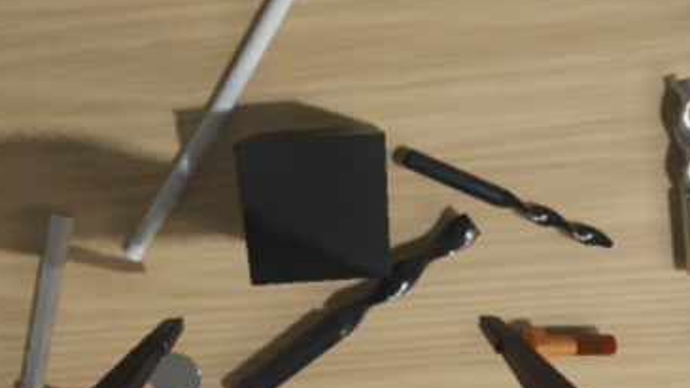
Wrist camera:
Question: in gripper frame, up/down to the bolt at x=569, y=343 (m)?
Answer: In the gripper's frame, the bolt at x=569, y=343's up/down displacement from the approach line is 0.020 meters down.

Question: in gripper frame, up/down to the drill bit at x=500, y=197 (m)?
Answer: In the gripper's frame, the drill bit at x=500, y=197's up/down displacement from the approach line is 0.034 meters up.

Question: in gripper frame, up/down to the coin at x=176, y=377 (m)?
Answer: In the gripper's frame, the coin at x=176, y=377's up/down displacement from the approach line is 0.040 meters down.

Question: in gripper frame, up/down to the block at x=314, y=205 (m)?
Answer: In the gripper's frame, the block at x=314, y=205's up/down displacement from the approach line is 0.038 meters up.

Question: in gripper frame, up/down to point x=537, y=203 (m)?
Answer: In the gripper's frame, point x=537, y=203's up/down displacement from the approach line is 0.031 meters up.

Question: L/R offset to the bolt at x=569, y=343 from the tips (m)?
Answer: To line the gripper up with the bolt at x=569, y=343, it needs to move 0.088 meters to the right.

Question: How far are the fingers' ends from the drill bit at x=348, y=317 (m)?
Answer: The gap between the jaw tips and the drill bit at x=348, y=317 is about 0.029 meters.

